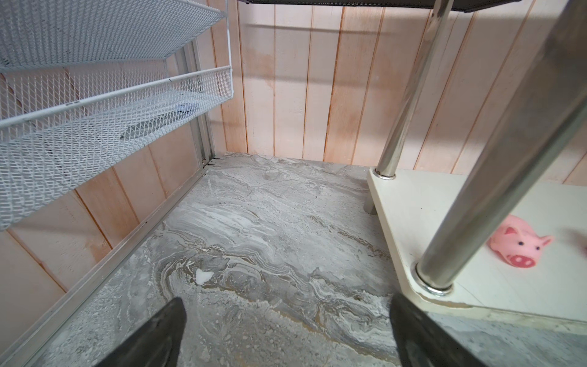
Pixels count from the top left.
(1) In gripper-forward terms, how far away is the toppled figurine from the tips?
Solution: about 75mm
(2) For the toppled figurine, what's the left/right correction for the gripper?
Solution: 194mm to the right
